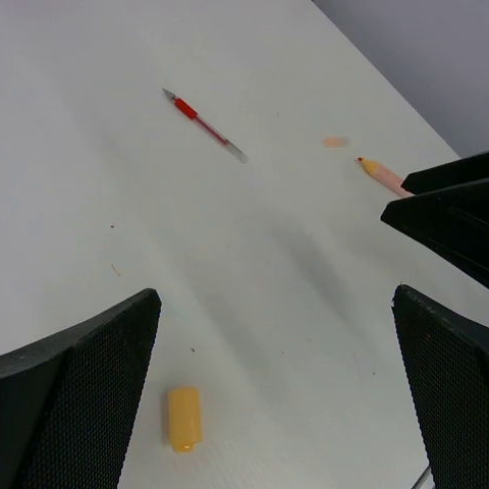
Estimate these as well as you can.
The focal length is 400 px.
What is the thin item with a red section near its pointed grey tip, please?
It is a pen.

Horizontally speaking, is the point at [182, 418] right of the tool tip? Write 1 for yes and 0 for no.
0

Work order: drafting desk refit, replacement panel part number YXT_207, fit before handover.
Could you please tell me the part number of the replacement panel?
YXT_207

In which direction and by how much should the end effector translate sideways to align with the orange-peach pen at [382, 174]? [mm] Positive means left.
-147

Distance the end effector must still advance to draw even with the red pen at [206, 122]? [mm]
340

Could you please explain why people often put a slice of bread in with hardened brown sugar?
The sugar takes up moisture from the bread and softens again.

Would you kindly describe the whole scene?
A pale tabletop holds a red pen, a small yellow block-like object and a peach pencil-shaped item, along with a small flat peach piece and a few specks. Black gripper parts come in from the lower left and the right. The edge of the table shows at the upper right, with a grey area beyond it.

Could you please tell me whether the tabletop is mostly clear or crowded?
Mostly clear.

